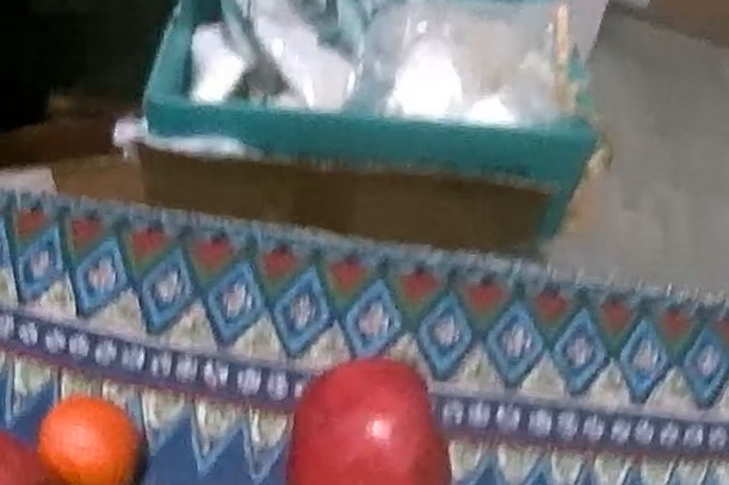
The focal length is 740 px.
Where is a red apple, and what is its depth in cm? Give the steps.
Pixel: (365, 440)
Opposite edges: (289, 445), (445, 445)
Size in pixels = 445 − 289 = 156 px
Real size ≈ 5.9 cm
Depth = focal length × real size / size in pixels = 740 × 5.9 / 156 = 28.0 cm
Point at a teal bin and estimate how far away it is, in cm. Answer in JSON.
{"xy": [537, 154], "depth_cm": 55.0}
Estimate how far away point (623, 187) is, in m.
1.139
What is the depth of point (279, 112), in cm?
49.2
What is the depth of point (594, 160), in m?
0.565
